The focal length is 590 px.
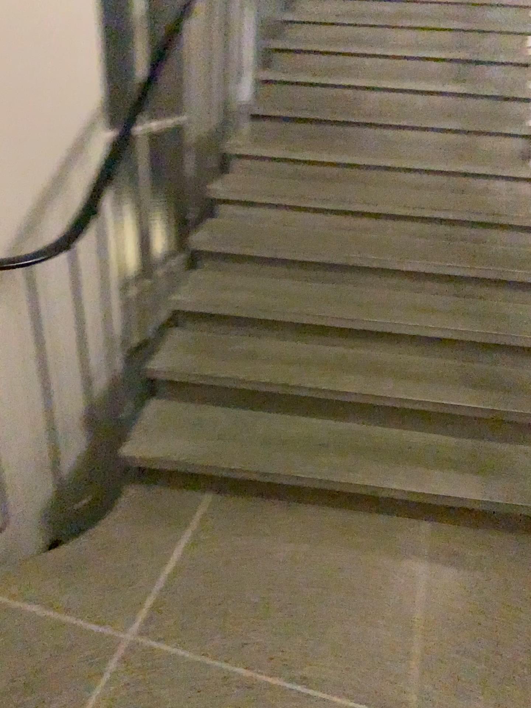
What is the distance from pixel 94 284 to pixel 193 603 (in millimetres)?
1277

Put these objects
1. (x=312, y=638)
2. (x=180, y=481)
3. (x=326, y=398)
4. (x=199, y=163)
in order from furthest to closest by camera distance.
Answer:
1. (x=199, y=163)
2. (x=326, y=398)
3. (x=180, y=481)
4. (x=312, y=638)

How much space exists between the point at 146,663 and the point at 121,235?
1.30 metres

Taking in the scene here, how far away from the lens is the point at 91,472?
272cm

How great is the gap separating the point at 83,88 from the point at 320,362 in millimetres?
1337

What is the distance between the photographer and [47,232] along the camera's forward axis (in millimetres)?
2064

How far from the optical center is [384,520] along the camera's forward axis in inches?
77.8

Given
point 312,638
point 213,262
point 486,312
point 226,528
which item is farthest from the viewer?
point 213,262

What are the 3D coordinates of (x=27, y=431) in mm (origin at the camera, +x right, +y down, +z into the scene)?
(-860, 309, 2137)

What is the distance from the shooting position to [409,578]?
5.79ft

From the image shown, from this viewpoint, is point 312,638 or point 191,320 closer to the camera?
point 312,638

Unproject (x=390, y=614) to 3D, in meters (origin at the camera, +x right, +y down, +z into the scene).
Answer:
(0.35, 0.75, 1.64)

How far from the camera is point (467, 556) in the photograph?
6.10 feet

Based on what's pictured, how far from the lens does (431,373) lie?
2279 millimetres

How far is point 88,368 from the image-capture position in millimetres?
2518

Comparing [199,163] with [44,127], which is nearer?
[44,127]

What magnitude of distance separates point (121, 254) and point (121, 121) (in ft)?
2.97

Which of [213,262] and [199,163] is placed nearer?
[213,262]

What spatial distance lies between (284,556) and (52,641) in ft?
2.26

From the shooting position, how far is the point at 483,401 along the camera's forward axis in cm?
219

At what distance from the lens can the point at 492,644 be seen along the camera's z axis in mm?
1577

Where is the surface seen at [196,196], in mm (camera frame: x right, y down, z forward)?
(-437, -963, 3781)

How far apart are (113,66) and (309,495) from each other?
1997 mm
